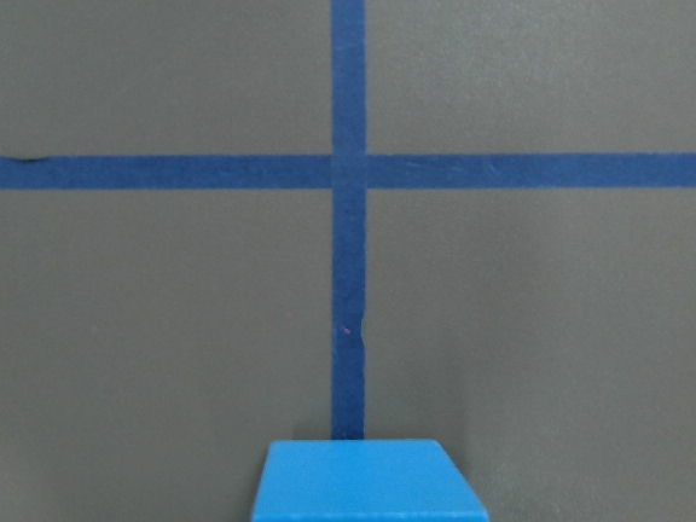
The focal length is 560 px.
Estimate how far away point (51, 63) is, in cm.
16.9
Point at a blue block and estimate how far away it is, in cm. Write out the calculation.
Pixel: (348, 510)
Endpoints: (254, 509), (485, 509)
Size in pixels = 485 − 254 = 231 px
Real size ≈ 4.8 cm
Depth = focal length × real size ÷ size in pixels = 560 × 4.8 ÷ 231 = 11.6 cm
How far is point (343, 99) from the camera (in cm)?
16.6
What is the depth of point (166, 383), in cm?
17.1
